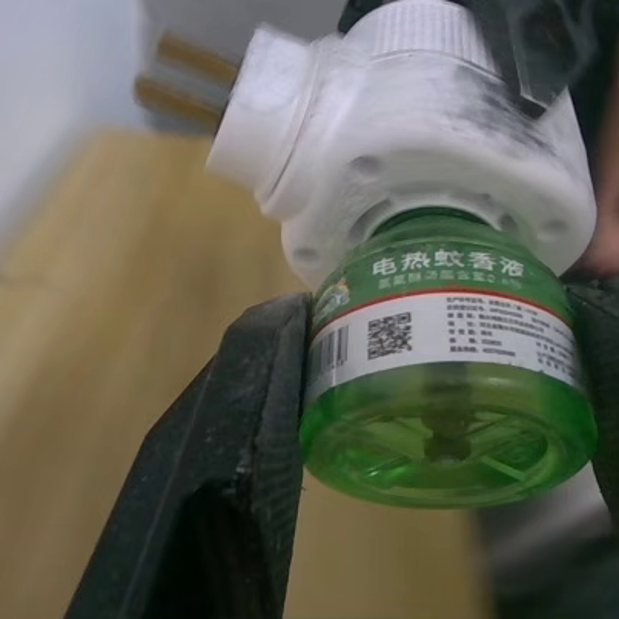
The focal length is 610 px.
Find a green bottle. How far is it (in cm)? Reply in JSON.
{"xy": [446, 401], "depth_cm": 6.8}
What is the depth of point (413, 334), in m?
0.071
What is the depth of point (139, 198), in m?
0.446
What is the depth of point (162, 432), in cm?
6.4
